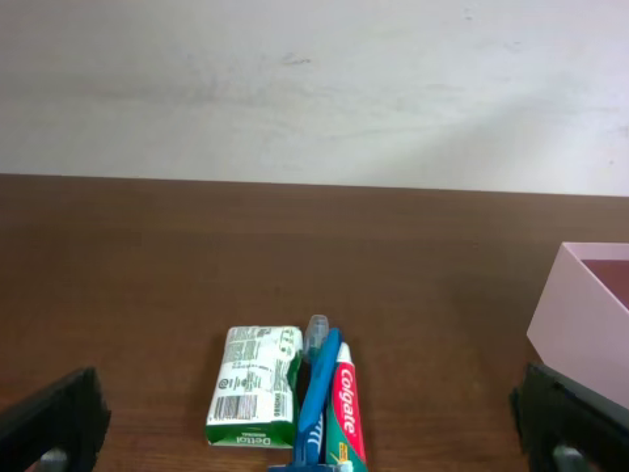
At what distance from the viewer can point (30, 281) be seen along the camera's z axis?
1.335 feet

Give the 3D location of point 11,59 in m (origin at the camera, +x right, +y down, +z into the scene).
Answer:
(-0.399, -0.231, 0.554)

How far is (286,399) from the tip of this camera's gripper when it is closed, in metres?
0.179

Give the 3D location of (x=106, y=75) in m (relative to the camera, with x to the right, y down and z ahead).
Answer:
(-0.275, -0.212, 0.560)

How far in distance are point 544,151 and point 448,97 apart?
0.163 metres

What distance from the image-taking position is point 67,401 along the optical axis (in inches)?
3.15

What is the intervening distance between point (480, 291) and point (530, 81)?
31.1cm

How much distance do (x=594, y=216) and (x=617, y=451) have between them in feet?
1.989

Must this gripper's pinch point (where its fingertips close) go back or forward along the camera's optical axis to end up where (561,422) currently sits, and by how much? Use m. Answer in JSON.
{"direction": "back", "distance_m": 0.017}

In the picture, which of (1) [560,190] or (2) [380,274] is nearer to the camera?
(2) [380,274]

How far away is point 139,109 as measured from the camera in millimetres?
581

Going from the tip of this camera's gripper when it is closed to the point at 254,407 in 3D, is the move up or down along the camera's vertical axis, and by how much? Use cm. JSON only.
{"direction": "down", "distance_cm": 6.8}

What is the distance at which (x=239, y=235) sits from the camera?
0.495 metres

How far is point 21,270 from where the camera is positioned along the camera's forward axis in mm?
422

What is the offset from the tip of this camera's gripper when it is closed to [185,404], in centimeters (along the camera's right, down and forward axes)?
(-8.8, 8.2, 19.6)

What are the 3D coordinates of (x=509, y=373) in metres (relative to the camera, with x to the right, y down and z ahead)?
(0.149, 0.105, 0.324)

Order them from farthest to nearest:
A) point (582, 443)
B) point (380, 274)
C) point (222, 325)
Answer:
point (380, 274)
point (222, 325)
point (582, 443)

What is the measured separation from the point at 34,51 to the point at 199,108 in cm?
21.9

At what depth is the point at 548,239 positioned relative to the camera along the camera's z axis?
0.511 m

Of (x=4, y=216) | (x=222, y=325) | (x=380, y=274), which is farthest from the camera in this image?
(x=4, y=216)

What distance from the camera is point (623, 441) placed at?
6.3 cm

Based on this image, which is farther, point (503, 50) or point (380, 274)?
point (503, 50)

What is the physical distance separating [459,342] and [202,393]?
8.15 inches

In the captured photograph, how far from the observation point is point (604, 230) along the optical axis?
0.535 meters

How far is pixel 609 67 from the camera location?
53.7cm

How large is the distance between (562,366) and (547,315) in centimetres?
4.1

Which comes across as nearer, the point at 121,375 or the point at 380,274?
the point at 121,375
